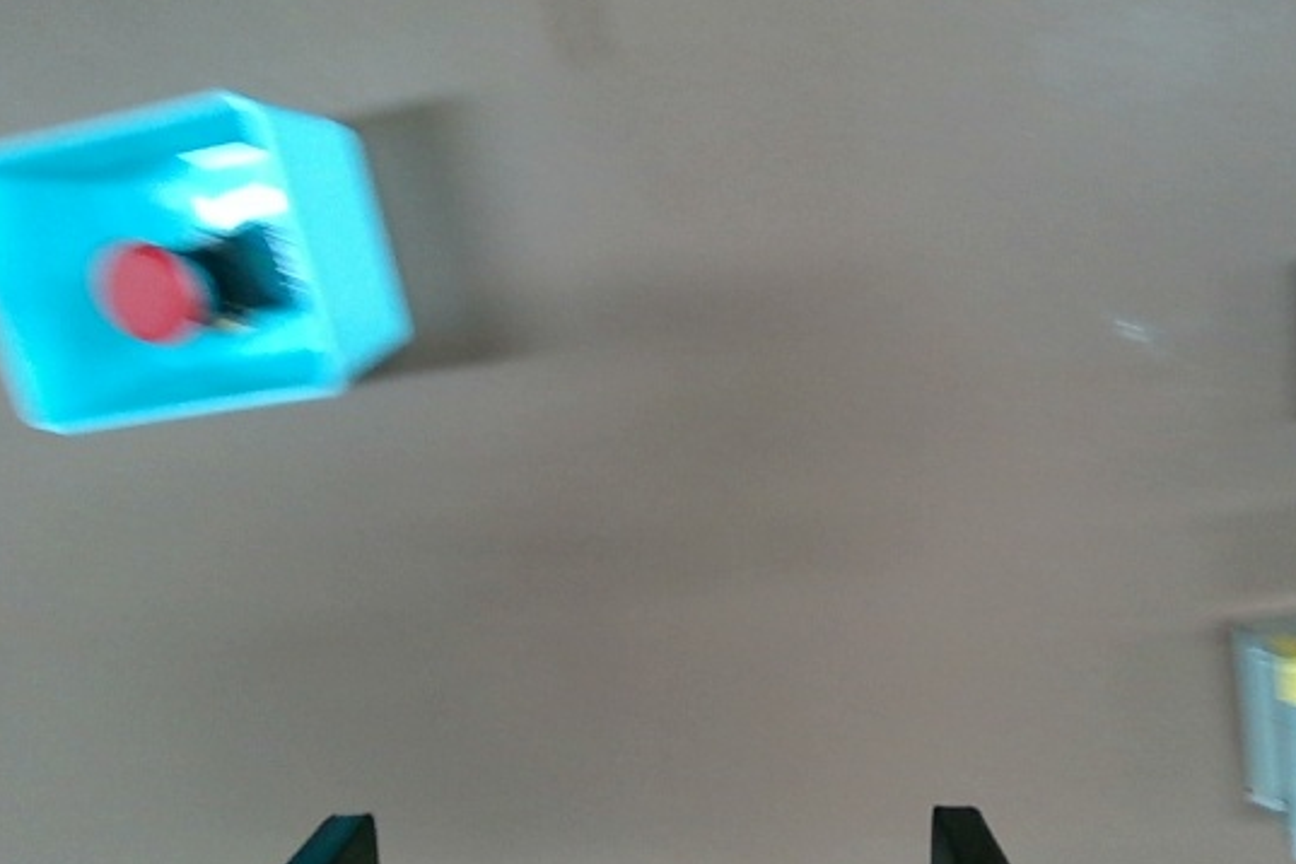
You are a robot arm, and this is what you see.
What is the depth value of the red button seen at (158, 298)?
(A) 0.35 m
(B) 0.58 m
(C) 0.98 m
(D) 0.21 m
(A)
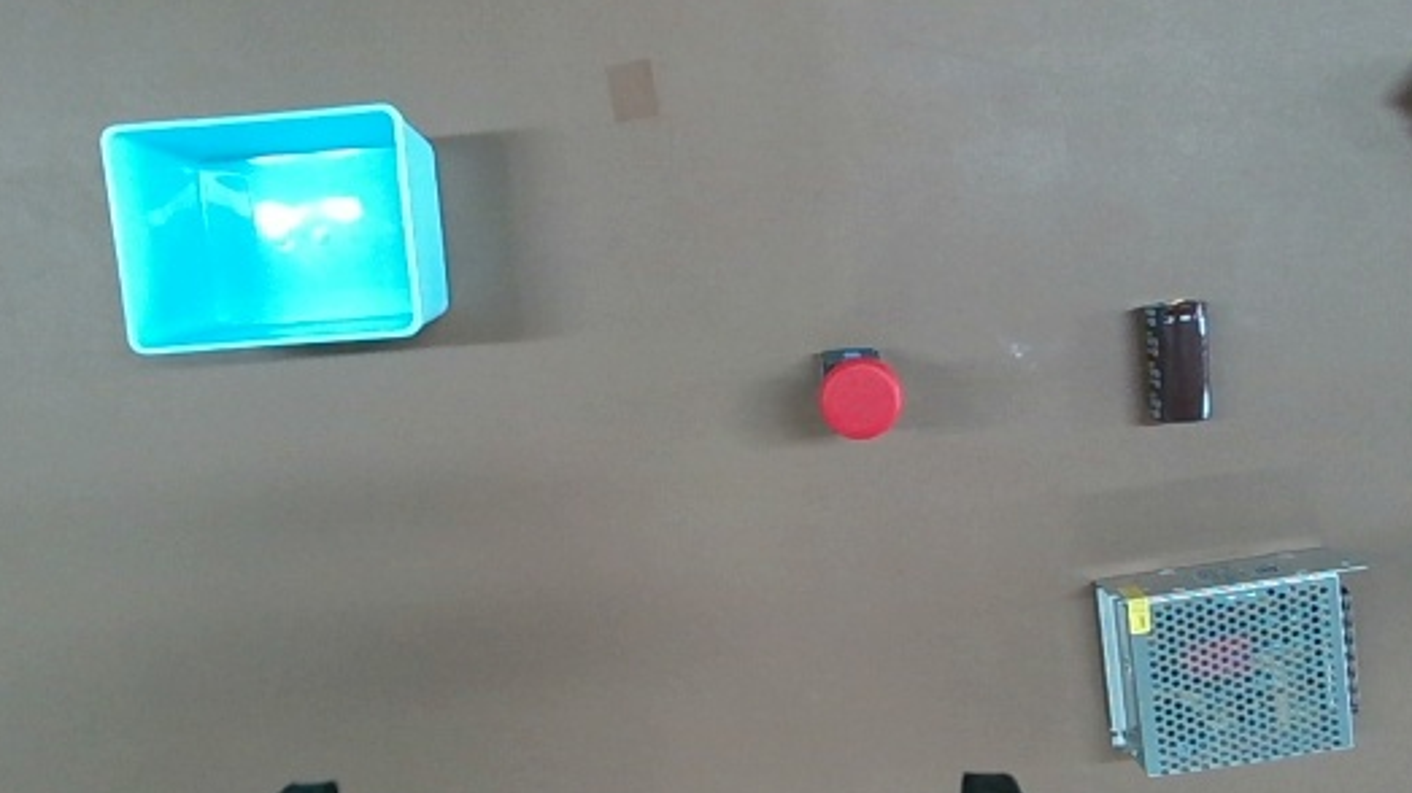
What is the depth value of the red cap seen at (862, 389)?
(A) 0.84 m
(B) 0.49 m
(B)
